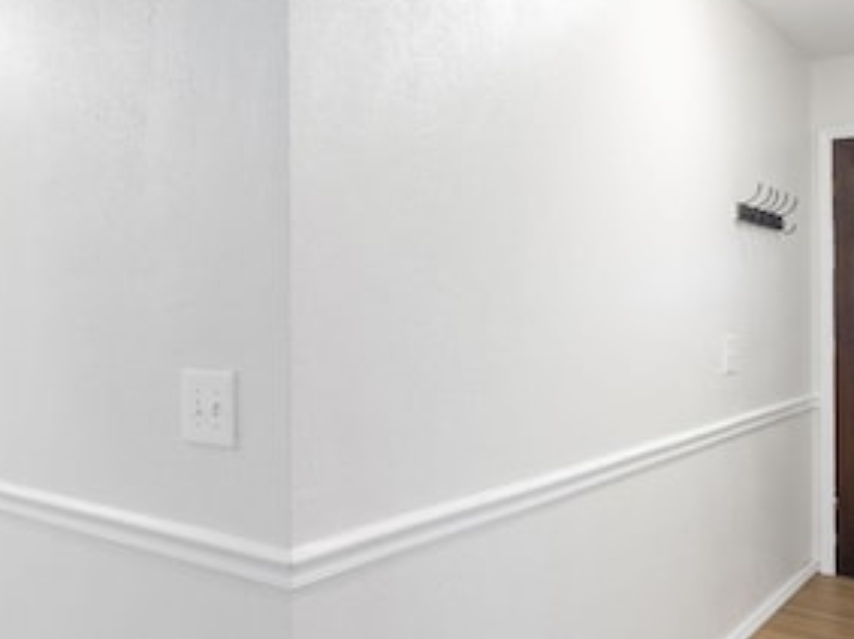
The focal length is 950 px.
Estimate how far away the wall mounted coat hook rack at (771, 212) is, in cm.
383.8
